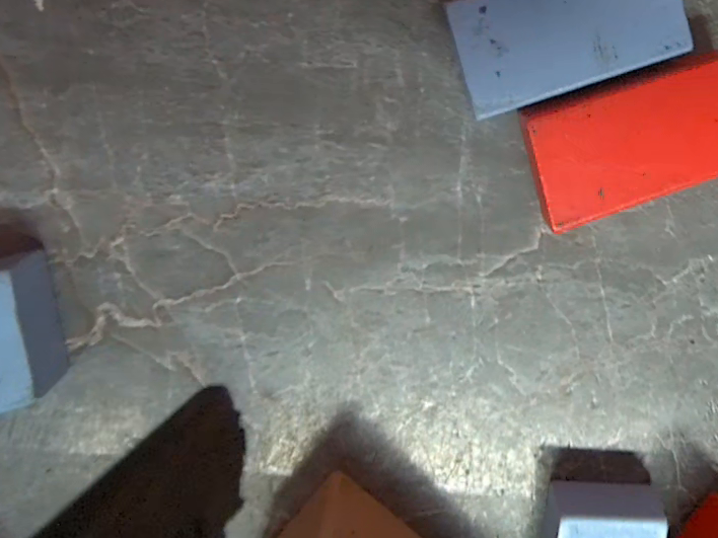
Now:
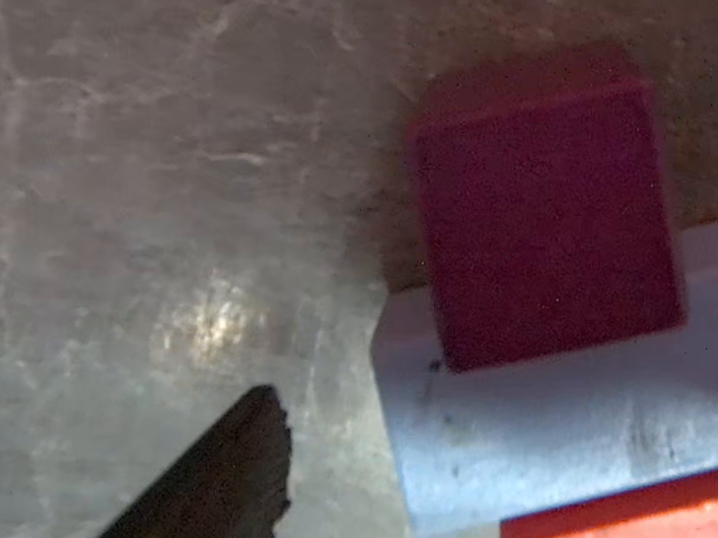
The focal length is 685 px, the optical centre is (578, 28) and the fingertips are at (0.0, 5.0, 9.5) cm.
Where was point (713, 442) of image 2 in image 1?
[639, 50]
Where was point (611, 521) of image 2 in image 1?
[588, 101]
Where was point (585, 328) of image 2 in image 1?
out of view
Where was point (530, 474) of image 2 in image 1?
[540, 73]
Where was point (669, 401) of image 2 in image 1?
[614, 24]
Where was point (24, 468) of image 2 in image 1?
[217, 134]
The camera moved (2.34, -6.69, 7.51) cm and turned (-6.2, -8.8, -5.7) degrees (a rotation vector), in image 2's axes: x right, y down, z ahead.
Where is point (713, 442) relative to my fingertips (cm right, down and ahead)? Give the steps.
Match in image 1: (639, 50)
Lens distortion: small
Without the rotation = (639, 50) rotated by (6.2, 8.8, 5.7) degrees = (749, -13)
Parallax in y = -13 - 442 = -455 px
Pixels from centre = -13 - 28 = -41 px
Depth = (focal length * move down - pixels from centre * move ahead) / parallax = (685 * (-6.69) - (-41) * 7.51) / (-455) = (-4582.65 - (-307.91)) / (-455) = -4274.74 / (-455) = 9.4 cm
Right of the camera ~ 1.9 cm
Down from the camera ~ 5.3 cm
From the fingertips = (right, down, depth) - fingertips = (1.9, 5.3, 9.4) - (0.0, 5.0, 9.5) = (1.9, 0.3, -0.1) cm
Between the fingers? yes
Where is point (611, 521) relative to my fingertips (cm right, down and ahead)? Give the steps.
Match in image 1: (588, 101)
Lens distortion: small
Without the rotation = (588, 101) rotated by (6.2, 8.8, 5.7) degrees = (690, 33)
Parallax in y = 33 - 521 = -488 px
Pixels from centre = 33 - 28 = 5 px
Depth = (focal length * move down - pixels from centre * move ahead) / parallax = (685 * (-6.69) - 5 * 7.51) / (-488) = (-4582.65 - 37.55) / (-488) = -4620.2 / (-488) = 9.5 cm
Right of the camera ~ 0.5 cm
Down from the camera ~ 6.4 cm
From the fingertips = (right, down, depth) - fingertips = (0.5, 6.4, 9.5) - (0.0, 5.0, 9.5) = (0.5, 1.4, 0.0) cm
Between the fingers? maybe
